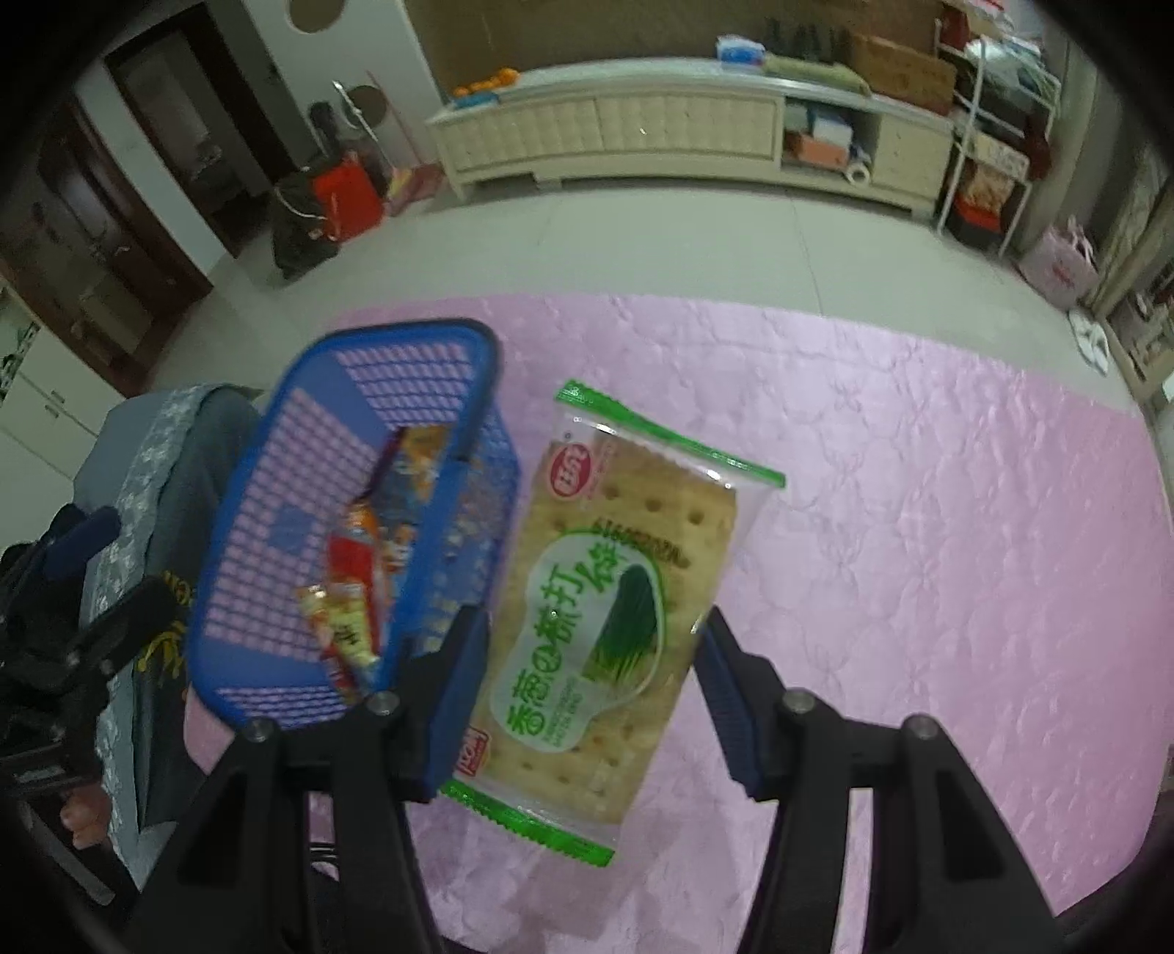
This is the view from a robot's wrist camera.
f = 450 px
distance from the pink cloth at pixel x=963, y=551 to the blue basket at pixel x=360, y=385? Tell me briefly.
About 20.2 in apart.

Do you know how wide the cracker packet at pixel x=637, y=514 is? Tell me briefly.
The cracker packet at pixel x=637, y=514: about 2.0 in.

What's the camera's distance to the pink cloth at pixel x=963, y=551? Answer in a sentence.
That's 10.5 in.

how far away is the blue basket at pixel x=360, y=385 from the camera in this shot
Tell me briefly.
Somewhere near 12.9 in.

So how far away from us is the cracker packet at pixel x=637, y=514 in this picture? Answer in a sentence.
I'd say 4.4 in.

